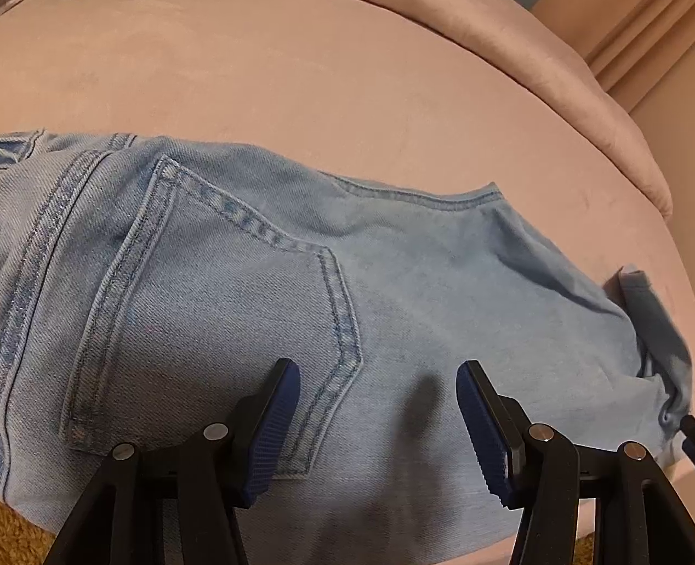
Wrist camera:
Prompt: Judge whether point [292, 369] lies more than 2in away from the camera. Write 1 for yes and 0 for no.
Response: 1

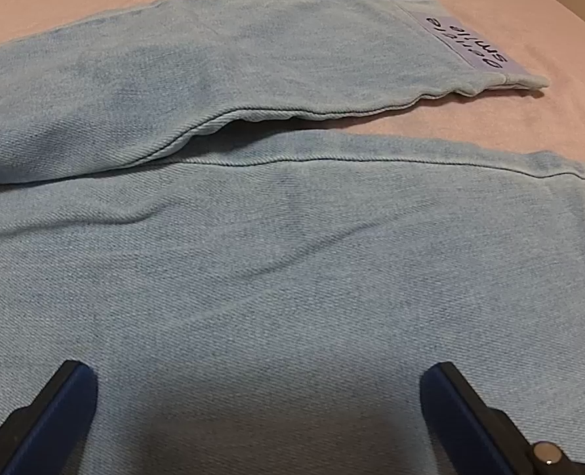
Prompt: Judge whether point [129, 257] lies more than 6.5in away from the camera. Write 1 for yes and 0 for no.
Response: 0

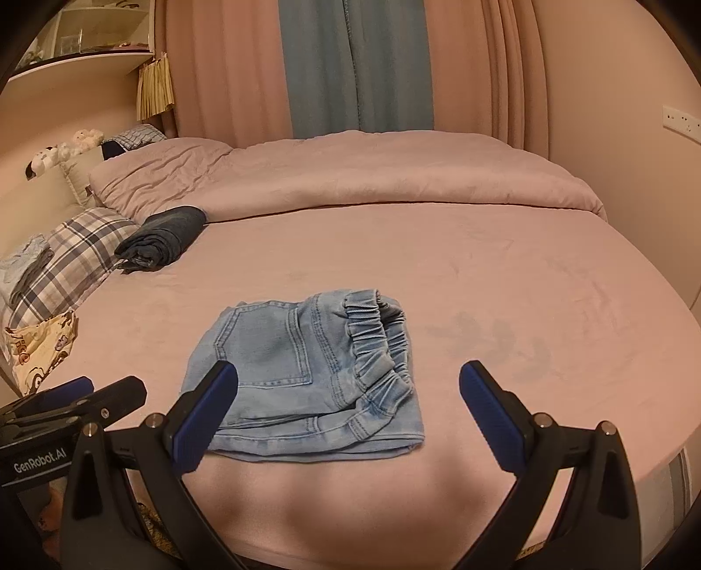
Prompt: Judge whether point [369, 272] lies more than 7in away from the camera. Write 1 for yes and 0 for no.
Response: 1

